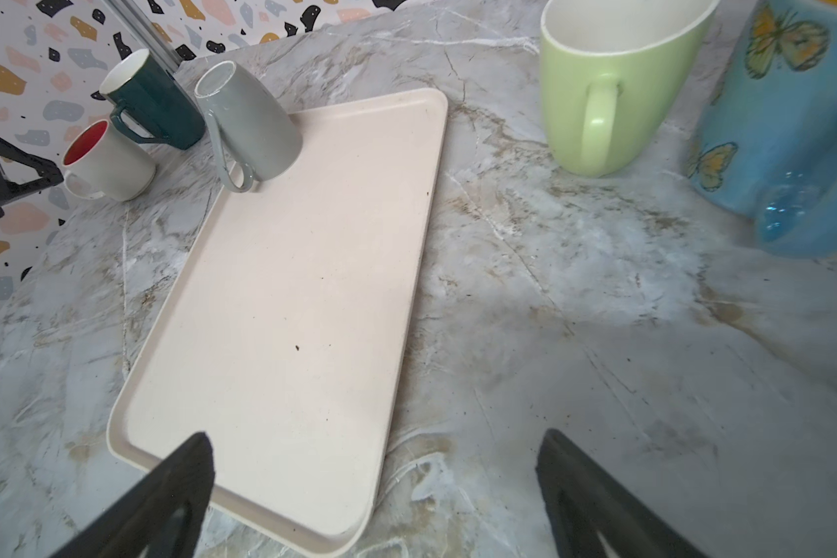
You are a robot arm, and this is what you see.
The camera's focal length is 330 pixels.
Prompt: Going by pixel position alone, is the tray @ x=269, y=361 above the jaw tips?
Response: Yes.

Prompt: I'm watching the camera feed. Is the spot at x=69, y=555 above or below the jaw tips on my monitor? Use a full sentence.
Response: In the photo, the spot at x=69, y=555 is below the jaw tips.

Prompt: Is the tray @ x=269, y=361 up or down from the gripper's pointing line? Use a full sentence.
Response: In the tool frame, the vertical direction toward the tray @ x=269, y=361 is down.

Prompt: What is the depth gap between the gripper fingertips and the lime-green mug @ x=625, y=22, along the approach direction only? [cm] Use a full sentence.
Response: Moving straight along its axis, the tool tip reaches the level of the lime-green mug @ x=625, y=22 after 19 cm.

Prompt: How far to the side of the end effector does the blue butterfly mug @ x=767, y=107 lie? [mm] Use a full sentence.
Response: The side-to-side move that centers the gripper on the blue butterfly mug @ x=767, y=107 is 183 mm right.

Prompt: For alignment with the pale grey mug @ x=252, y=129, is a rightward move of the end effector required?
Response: No

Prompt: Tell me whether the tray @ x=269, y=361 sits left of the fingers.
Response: Yes

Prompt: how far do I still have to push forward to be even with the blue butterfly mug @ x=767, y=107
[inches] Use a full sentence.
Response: Moving straight along its axis, the tool tip reaches the level of the blue butterfly mug @ x=767, y=107 after 4 in.

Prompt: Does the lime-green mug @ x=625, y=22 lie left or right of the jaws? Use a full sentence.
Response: The lime-green mug @ x=625, y=22 lies to the gripper's right.

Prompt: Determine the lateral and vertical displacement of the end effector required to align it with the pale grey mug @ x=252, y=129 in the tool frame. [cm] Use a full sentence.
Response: Aligning the claw with the pale grey mug @ x=252, y=129 in the end effector's frame takes 13 cm left and 4 cm up.

